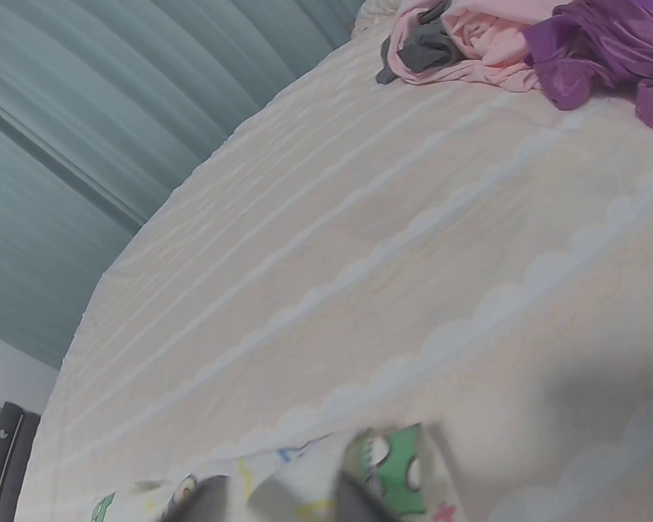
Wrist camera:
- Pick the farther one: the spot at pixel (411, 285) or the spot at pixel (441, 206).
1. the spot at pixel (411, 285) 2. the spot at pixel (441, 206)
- 2. the spot at pixel (441, 206)
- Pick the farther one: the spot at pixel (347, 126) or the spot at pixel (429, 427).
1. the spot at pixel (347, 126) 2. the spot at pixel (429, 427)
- 1. the spot at pixel (347, 126)
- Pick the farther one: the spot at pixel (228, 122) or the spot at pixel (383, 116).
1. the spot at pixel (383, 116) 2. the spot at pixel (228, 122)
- 2. the spot at pixel (228, 122)
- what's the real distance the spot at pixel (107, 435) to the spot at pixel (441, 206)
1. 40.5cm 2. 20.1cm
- 1. 40.5cm
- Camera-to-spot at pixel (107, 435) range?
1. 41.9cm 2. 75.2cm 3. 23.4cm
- 3. 23.4cm
